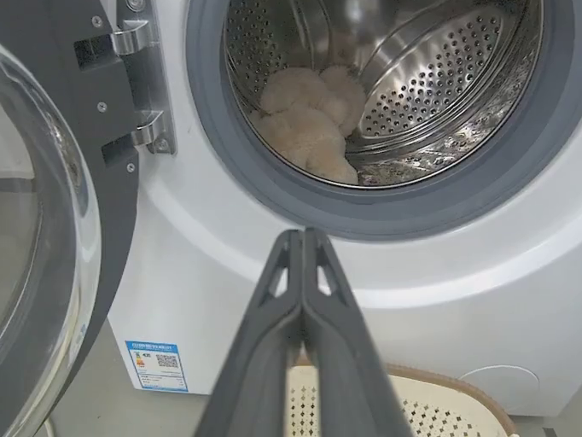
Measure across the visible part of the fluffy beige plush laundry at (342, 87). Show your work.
Physical size ≈ 10.2 cm
Opposite edges: (335, 66), (357, 125)
Apparent size = √((357 − 335)² + (125 − 66)²) = 63 px
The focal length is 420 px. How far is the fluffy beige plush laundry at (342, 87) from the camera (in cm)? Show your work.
Distance = focal length × physical size / apparent size = 420 × 10.2 / 63 = 68.0 cm
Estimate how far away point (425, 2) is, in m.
0.641
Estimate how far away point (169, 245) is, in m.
0.434
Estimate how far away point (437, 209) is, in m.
0.412
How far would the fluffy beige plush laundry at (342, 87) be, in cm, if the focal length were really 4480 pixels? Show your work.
Distance = focal length × physical size / apparent size = 4480 × 10.2 / 63 = 725.3 cm
